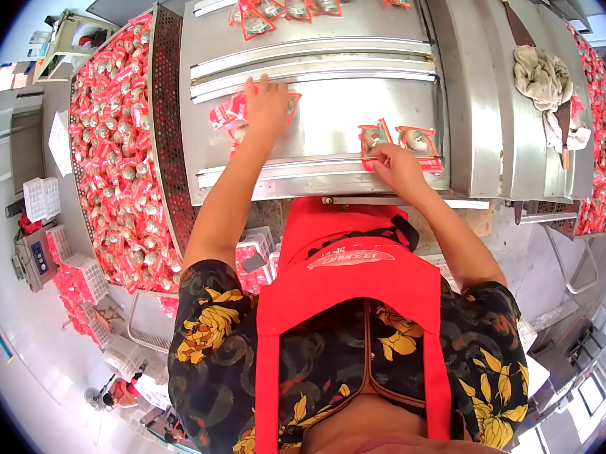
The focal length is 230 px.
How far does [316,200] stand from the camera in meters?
0.657

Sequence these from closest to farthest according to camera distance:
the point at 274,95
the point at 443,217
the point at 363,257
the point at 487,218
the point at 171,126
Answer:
the point at 363,257, the point at 443,217, the point at 274,95, the point at 171,126, the point at 487,218

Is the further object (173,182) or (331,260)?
(173,182)

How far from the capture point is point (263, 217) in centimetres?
152.1

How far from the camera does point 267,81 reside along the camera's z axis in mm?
409

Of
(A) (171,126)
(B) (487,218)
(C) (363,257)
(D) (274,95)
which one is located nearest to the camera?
(C) (363,257)

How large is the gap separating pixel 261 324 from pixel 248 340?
2.3 cm

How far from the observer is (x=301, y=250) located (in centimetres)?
47.2

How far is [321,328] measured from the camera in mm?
227

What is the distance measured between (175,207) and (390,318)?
731mm

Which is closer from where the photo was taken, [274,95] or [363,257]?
[363,257]

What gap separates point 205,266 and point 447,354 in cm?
31.9

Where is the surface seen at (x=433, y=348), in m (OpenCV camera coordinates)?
(0.124, 0.119, 0.178)

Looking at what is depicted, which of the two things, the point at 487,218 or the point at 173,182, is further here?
the point at 487,218

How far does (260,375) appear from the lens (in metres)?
0.187

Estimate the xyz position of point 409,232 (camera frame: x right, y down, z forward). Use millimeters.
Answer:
(254, 14, 513)

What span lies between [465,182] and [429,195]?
190mm

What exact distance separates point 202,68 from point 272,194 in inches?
15.95

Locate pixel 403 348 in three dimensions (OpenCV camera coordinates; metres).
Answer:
(0.097, 0.121, 0.193)

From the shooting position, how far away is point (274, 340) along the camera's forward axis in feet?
0.708

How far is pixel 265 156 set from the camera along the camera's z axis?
38.8 cm

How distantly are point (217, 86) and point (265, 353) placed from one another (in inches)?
23.22

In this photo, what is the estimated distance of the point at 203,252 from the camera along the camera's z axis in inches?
12.63
